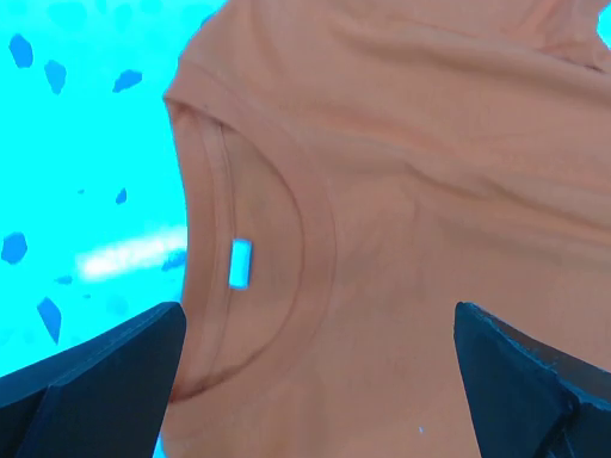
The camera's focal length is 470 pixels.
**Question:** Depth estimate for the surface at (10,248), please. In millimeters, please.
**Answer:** Estimated at 277 millimeters.

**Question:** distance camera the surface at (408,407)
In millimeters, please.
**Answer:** The depth is 276 millimeters.

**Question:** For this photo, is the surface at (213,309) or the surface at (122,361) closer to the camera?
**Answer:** Pretty sure it's the surface at (122,361).

